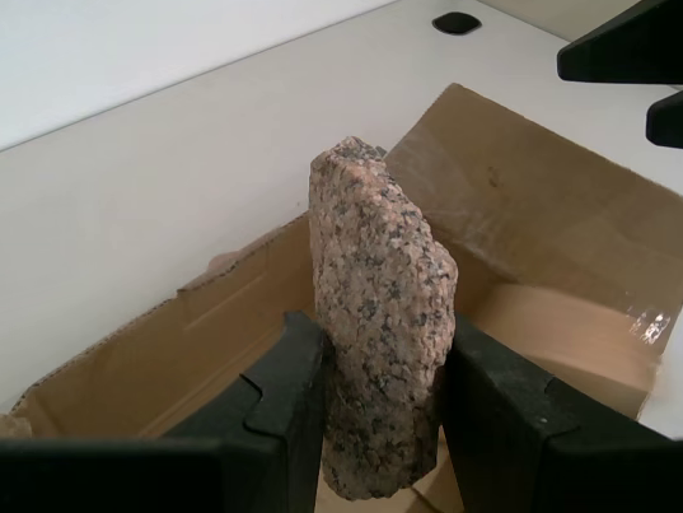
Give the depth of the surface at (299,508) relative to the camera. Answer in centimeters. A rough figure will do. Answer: 7 cm
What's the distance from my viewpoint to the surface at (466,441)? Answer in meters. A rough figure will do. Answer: 0.08 m
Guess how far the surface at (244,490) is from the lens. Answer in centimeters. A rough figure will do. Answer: 4 cm
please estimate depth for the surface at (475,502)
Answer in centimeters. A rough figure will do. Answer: 8 cm
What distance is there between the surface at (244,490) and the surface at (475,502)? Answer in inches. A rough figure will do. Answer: 2 in
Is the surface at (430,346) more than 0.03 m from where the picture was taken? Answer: Yes
